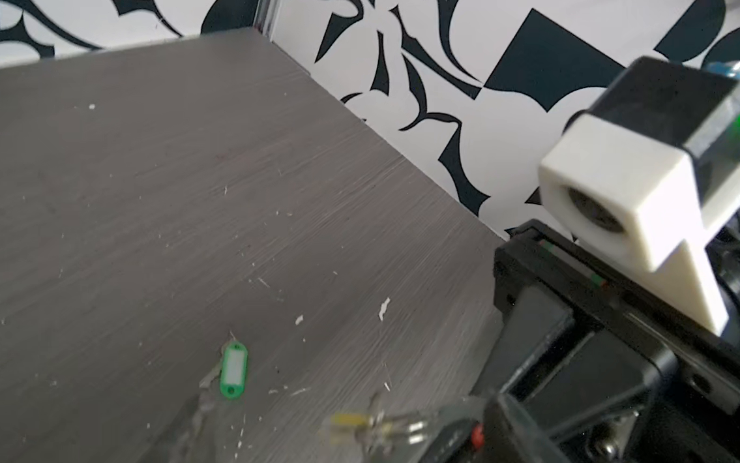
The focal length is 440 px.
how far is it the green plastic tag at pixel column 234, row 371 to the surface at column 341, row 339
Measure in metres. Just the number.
0.125
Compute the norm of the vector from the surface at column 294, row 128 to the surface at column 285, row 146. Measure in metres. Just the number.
0.052
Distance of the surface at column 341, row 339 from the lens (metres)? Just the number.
0.504
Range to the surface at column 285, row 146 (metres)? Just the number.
0.670
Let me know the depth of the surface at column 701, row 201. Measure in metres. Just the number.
0.118
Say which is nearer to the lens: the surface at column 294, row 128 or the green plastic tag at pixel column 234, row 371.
green plastic tag at pixel column 234, row 371
